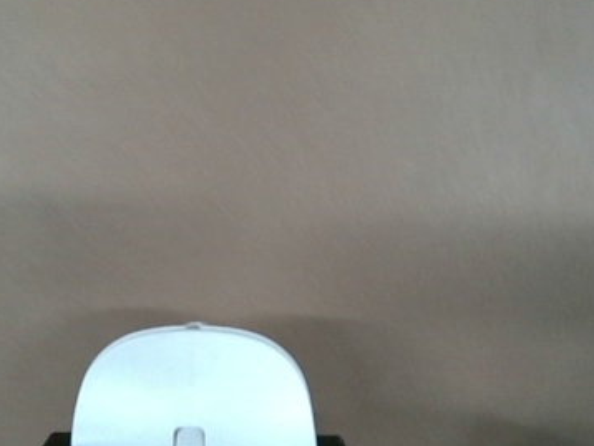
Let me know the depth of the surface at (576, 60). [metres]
0.187 m

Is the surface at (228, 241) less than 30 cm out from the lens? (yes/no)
yes

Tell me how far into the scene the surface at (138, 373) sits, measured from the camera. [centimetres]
13.6 cm

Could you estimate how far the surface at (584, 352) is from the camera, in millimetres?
192 mm

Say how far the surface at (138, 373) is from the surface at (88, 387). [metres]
0.012 m

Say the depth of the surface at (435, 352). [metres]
0.190 m

